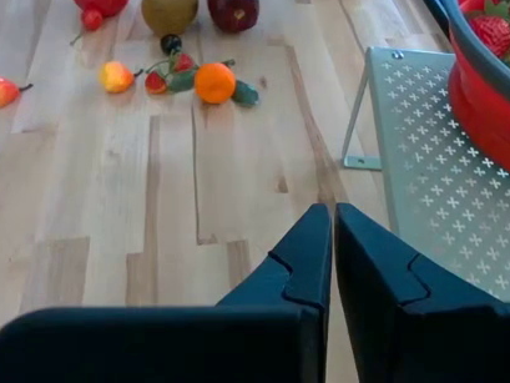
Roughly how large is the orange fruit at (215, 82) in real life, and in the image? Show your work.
Real size ≈ 4.2 cm
Opposite edges: (195, 82), (235, 82)
Size in the image = 235 - 195 = 40 px
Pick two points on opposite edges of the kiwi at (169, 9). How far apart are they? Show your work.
Real size ≈ 6.6 cm
Opposite edges: (141, 12), (197, 7)
Size in the image = sqrt((197 - 141)^2 + (12 - 7)^2) = 56 px
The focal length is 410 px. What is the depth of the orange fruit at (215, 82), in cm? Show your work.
Distance from the camera = focal length * real size / size in the image = 410 * 4.2 / 40 = 43.0 cm
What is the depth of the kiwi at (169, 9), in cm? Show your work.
Distance from the camera = focal length * real size / size in the image = 410 * 6.6 / 56 = 48.3 cm
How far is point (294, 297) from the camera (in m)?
0.06
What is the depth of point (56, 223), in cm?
34.3
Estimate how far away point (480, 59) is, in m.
0.20
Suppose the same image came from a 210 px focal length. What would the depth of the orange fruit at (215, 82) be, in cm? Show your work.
Distance from the camera = focal length * real size / size in the image = 210 * 4.2 / 40 = 22.1 cm
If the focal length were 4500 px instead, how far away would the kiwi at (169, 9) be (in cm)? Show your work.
Distance from the camera = focal length * real size / size in the image = 4500 * 6.6 / 56 = 530.4 cm
